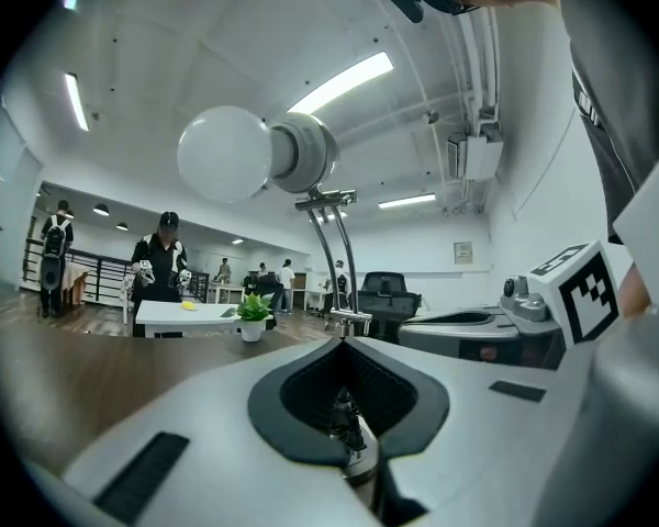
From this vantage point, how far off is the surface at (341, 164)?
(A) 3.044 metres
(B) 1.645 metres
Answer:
A
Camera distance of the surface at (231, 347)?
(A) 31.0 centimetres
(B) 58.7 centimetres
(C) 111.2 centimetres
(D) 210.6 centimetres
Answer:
B
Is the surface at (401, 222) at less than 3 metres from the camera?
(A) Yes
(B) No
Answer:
B
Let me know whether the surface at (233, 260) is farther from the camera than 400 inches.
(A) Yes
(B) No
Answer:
B
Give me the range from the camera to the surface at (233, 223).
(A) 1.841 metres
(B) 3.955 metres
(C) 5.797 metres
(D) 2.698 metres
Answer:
B
